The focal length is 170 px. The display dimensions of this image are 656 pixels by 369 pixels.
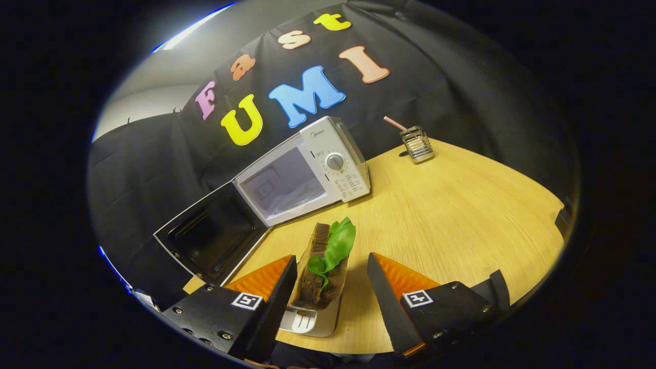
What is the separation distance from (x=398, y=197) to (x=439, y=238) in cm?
18.7

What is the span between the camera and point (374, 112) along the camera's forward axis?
0.73 m

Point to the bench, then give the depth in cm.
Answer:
[461,205], 22.7 cm

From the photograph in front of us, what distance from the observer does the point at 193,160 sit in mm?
1056

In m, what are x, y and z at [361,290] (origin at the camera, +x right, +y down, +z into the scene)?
(0.044, 0.164, 0.183)

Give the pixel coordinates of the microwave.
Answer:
(302,172)

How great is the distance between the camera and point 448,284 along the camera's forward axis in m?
0.06

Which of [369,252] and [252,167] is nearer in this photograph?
[369,252]

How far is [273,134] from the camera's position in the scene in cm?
89.4

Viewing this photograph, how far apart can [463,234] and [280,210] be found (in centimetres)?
55.1

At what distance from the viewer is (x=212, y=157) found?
3.419 ft

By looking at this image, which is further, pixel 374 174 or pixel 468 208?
pixel 374 174

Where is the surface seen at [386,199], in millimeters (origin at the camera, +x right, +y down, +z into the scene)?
(145, 41, 396)

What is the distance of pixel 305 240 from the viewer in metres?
0.40

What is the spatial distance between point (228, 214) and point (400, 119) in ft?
2.81

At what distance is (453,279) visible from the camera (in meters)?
0.12

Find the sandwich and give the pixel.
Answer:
(324, 267)

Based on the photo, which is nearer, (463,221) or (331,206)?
(463,221)

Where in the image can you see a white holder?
(312, 321)

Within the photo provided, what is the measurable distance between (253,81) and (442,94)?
1.07 m

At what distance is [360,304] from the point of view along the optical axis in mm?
158

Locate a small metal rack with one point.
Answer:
(416, 144)
